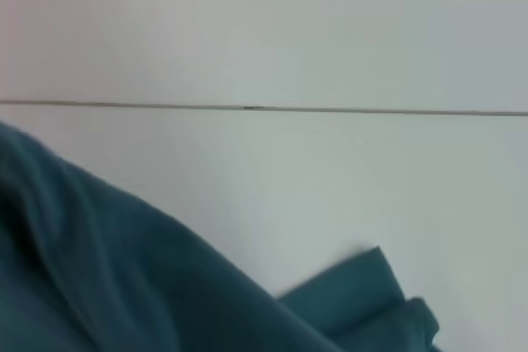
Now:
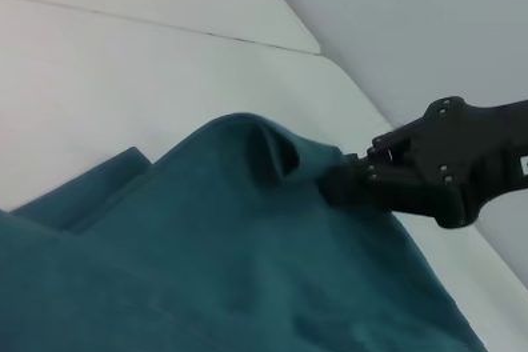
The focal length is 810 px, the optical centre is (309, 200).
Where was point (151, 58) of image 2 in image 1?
[408, 153]
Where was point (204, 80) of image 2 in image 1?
[452, 171]
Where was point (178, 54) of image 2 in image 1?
[434, 143]
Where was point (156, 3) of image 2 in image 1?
[429, 86]
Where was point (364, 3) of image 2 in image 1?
out of view
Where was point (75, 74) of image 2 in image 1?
[338, 185]
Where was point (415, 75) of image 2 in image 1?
out of view
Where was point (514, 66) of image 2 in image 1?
out of view
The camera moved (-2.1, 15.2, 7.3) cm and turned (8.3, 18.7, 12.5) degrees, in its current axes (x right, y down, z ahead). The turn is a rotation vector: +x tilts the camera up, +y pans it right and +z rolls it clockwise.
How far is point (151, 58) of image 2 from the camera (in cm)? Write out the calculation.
Same point in image 1: (408, 153)
Lens distortion: small
Corrected for the turn = (408, 153) rotated by (-8.3, -18.7, -12.5) degrees = (143, 280)
Disparity in y = 280 - 58 = 222 px
Pixels from centre = 280 - 200 = 80 px
Depth = (focal length * move down - pixels from centre * move ahead) / disparity = (810 * 15.2 - 80 * 7.3) / 222 = (12312 - 584) / 222 = 11728 / 222 = 52.8 cm
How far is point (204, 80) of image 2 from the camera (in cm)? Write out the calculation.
Same point in image 1: (452, 171)
Lens distortion: small
Corrected for the turn = (452, 171) rotated by (-8.3, -18.7, -12.5) degrees = (190, 287)
Disparity in y = 287 - 80 = 207 px
Pixels from centre = 287 - 200 = 87 px
Depth = (focal length * move down - pixels from centre * move ahead) / disparity = (810 * 15.2 - 87 * 7.3) / 207 = (12312 - 635.1) / 207 = 11676.9 / 207 = 56.4 cm
